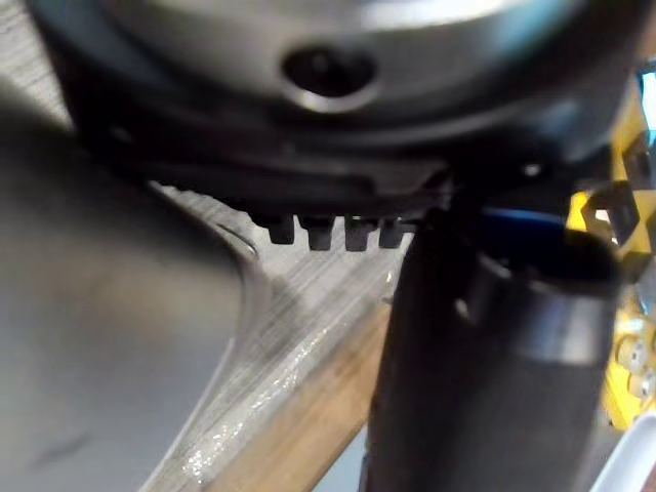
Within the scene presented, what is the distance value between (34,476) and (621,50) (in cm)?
10.3

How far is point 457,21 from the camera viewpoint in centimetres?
4.2

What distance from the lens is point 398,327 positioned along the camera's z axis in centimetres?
6.6

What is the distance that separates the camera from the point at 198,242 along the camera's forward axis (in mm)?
72

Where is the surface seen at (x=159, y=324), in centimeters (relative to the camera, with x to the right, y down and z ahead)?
(-3.5, 1.2, 6.0)

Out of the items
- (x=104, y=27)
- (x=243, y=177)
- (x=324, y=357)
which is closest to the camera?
(x=104, y=27)

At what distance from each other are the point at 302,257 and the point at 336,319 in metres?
0.170

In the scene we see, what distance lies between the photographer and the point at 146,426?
0.057m

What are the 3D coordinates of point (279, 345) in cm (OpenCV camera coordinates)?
(-14.0, 18.7, 70.6)

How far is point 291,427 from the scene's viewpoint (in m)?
0.608

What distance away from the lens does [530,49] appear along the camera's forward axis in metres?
0.043

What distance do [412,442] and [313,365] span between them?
2.162 feet

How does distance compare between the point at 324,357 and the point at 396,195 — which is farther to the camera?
the point at 324,357

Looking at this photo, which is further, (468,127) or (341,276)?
(341,276)

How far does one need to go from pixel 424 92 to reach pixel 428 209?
0.95 inches

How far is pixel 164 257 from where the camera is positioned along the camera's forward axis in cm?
6.3

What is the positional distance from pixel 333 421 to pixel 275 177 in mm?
581

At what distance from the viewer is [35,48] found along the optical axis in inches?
18.30

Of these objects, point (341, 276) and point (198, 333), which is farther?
point (341, 276)

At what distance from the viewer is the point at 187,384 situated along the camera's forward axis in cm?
6.4

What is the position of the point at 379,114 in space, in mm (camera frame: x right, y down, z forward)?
(6, -24, 50)

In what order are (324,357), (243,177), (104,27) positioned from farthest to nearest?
1. (324,357)
2. (243,177)
3. (104,27)
